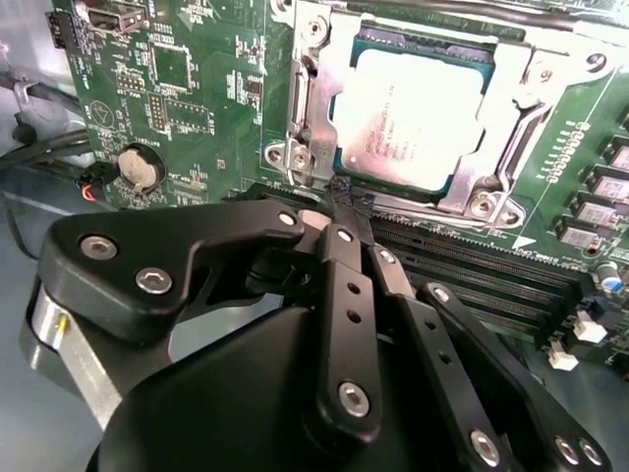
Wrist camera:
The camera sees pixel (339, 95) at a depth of 0.130 metres.
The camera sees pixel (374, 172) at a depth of 0.142 metres.
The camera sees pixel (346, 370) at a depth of 0.068 metres.
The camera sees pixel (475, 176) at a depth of 0.133 metres.
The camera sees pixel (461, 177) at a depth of 0.135 metres.
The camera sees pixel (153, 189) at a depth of 0.190 metres.
